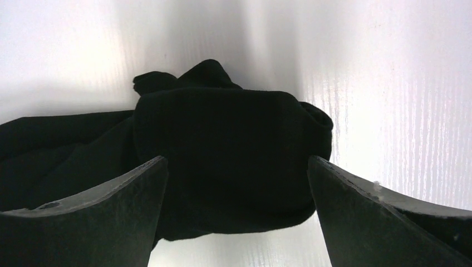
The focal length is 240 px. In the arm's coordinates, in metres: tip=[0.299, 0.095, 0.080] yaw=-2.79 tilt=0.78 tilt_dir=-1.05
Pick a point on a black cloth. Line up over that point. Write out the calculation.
Black cloth: pixel (236, 136)
Spot straight below the gripper: (242, 155)
Offset right in the image ≈ -0.005 m
Offset up in the image ≈ 0.013 m
Image right, in the arm's axes = (cos(yaw), sin(yaw)) = (cos(-2.79), sin(-2.79)) = (-0.939, -0.344)
Image up, in the arm's axes = (-sin(yaw), cos(yaw)) = (0.344, -0.939)
Move = offset right × image right + offset up × image up = -0.005 × (-0.939, -0.344) + 0.013 × (0.344, -0.939) = (0.009, -0.010) m
Goal = tip + move = (0.299, 0.095) + (0.009, -0.010) = (0.308, 0.085) m
Distance to move = √(0.009² + (-0.010)²) = 0.013 m
Lined up to begin with (within 0.02 m)? 0.013 < 0.02, so yes
